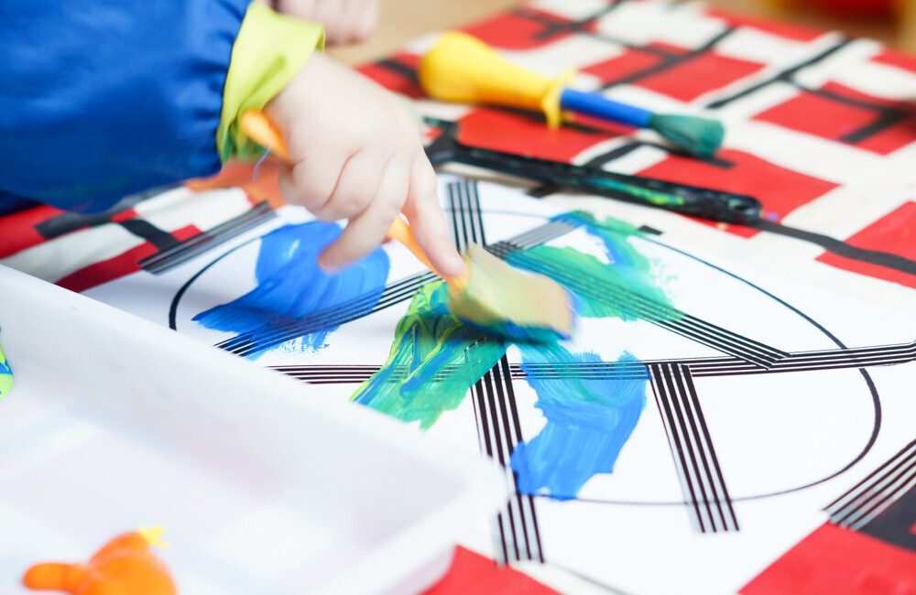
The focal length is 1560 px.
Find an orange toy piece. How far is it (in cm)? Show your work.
Location: (106, 572)
Edge pixels: (22, 578), (165, 567)
Span in pixels = sqrt((165 - 22)**2 + (578 - 567)**2) = 143 px
True span ~ 5.5 cm
Distance from the camera = focal length * true span / span in pixels = 1560 * 5.5 / 143 = 60.0 cm
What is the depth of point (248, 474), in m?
0.636
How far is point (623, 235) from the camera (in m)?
0.832
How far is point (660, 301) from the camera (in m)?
0.766
